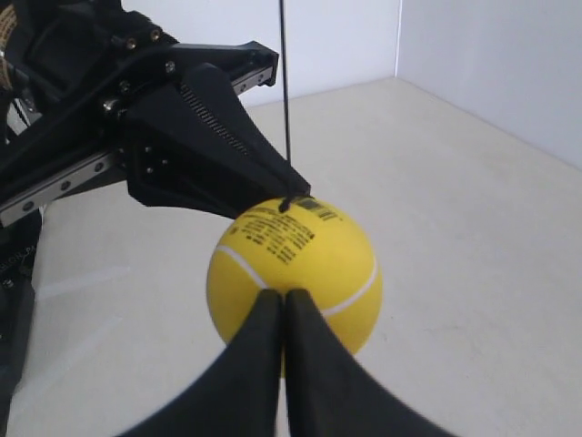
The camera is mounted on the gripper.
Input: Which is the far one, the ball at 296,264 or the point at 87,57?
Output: The point at 87,57 is more distant.
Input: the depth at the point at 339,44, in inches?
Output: The point at 339,44 sits about 35.2 inches away.
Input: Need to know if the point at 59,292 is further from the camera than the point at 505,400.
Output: Yes.
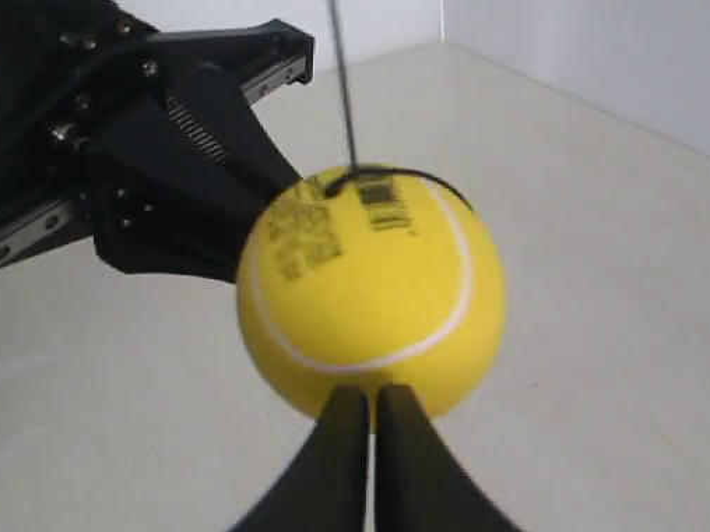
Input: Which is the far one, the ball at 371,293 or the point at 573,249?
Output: The point at 573,249 is more distant.
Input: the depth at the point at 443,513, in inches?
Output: The point at 443,513 sits about 3.1 inches away.
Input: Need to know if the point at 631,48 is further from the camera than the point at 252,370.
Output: Yes.
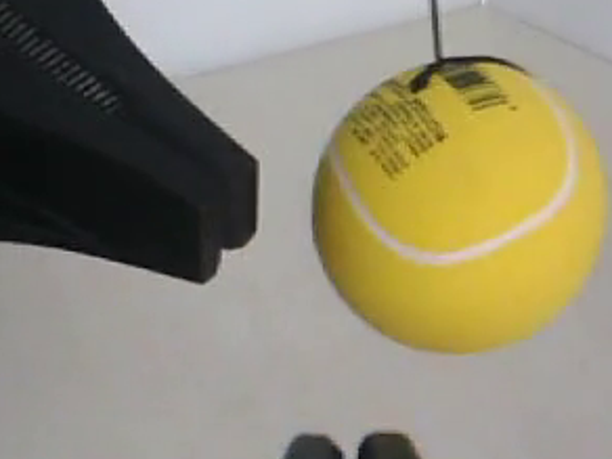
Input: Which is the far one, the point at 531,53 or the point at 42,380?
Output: The point at 531,53 is more distant.
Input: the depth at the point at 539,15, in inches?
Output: The point at 539,15 sits about 36.9 inches away.
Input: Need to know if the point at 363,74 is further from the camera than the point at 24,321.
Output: Yes.
